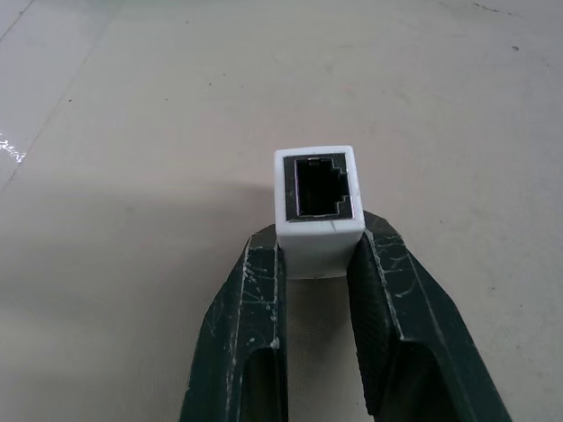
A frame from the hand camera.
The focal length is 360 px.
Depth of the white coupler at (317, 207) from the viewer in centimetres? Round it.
9cm
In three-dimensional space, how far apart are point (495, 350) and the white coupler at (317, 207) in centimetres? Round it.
6cm
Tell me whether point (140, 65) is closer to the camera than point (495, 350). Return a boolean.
false
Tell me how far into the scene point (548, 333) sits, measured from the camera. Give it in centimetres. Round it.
9cm
